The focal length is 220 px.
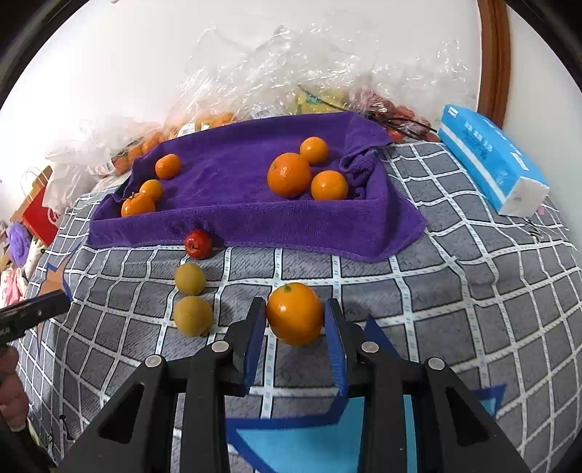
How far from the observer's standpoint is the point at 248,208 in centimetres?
15.7

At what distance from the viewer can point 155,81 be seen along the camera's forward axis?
0.333 metres

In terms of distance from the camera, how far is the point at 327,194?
175 mm

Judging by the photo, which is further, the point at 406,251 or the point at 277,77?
the point at 277,77

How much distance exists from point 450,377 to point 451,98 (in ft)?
1.539

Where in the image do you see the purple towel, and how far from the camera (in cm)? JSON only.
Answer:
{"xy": [233, 175], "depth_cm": 25.3}

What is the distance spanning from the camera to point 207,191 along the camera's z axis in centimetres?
23.9

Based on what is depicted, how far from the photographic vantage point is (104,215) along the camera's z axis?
0.210 m

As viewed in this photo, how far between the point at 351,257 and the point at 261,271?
0.067m

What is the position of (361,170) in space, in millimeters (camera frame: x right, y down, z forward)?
(54, -64, 171)

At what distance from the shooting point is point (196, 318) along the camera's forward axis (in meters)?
0.127

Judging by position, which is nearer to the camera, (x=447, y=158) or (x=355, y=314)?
(x=355, y=314)

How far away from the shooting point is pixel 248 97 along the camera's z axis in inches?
11.94

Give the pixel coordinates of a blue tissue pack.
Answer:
(491, 156)

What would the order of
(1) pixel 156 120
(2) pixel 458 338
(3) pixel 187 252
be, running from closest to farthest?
(2) pixel 458 338 < (3) pixel 187 252 < (1) pixel 156 120

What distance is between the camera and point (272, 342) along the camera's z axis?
0.126 meters

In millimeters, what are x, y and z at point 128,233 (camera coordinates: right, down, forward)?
(-175, -15, 187)

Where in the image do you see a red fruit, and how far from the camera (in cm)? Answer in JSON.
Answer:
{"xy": [198, 243], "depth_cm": 16.7}

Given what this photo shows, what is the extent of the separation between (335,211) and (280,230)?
0.140ft

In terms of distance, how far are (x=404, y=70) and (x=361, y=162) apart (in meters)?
0.288
